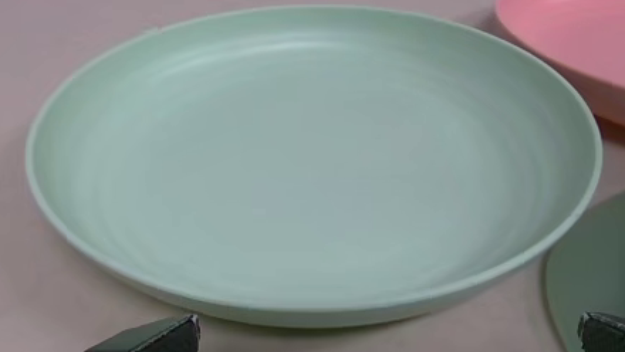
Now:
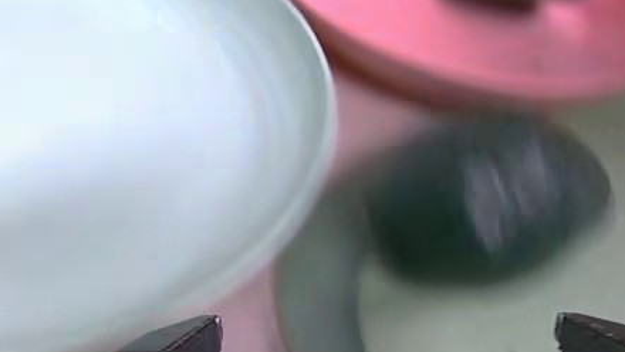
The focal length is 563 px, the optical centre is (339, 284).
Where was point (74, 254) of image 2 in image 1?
[345, 263]
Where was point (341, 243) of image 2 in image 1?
[610, 271]
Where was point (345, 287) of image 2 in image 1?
[623, 311]
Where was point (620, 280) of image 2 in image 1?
out of view
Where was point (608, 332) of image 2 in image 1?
on the gripper
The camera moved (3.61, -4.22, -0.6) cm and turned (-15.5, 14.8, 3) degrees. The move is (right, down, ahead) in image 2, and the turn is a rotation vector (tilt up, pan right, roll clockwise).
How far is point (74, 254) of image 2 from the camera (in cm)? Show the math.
Match in image 1: (345, 263)
Lens distortion: small
Without the rotation = (345, 263) rotated by (15.5, -14.8, -3) degrees = (187, 105)
Parallax in y = 105 - 254 = -149 px
Pixels from centre = 105 - 284 = -179 px
Depth = (focal length * move down - pixels from centre * move ahead) / parallax = (563 * (-4.22) - (-179) * (-0.6)) / (-149) = (-2375.86 - 107.4) / (-149) = -2483.26 / (-149) = 16.7 cm
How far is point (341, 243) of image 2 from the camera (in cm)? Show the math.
Match in image 1: (610, 271)
Lens distortion: small
Without the rotation = (610, 271) rotated by (15.5, -14.8, -3) degrees = (450, 111)
Parallax in y = 111 - 243 = -132 px
Pixels from centre = 111 - 284 = -173 px
Depth = (focal length * move down - pixels from centre * move ahead) / parallax = (563 * (-4.22) - (-173) * (-0.6)) / (-132) = (-2375.86 - 103.8) / (-132) = -2479.66 / (-132) = 18.8 cm
